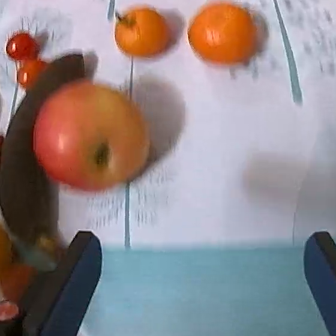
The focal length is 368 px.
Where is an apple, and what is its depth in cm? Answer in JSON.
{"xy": [92, 136], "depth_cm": 18.8}
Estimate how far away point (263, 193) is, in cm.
21.4
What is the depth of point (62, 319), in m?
0.079
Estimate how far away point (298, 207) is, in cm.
20.7
